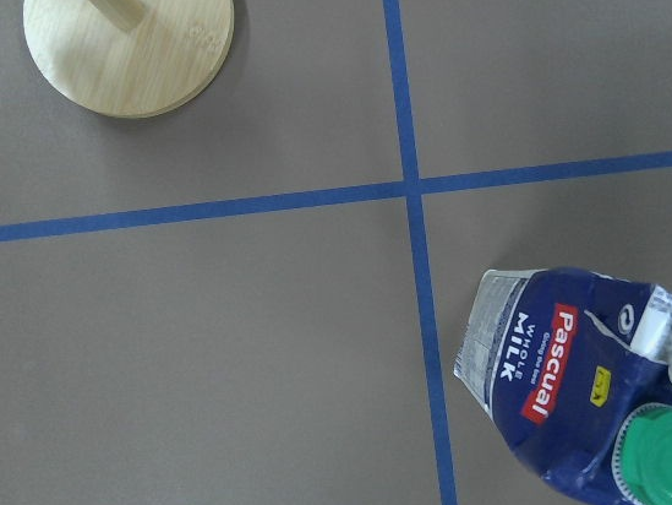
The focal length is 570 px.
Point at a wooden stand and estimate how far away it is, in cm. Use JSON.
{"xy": [131, 42], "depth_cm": 34.9}
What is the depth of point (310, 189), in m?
0.361
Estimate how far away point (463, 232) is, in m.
0.363
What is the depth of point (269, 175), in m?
0.360
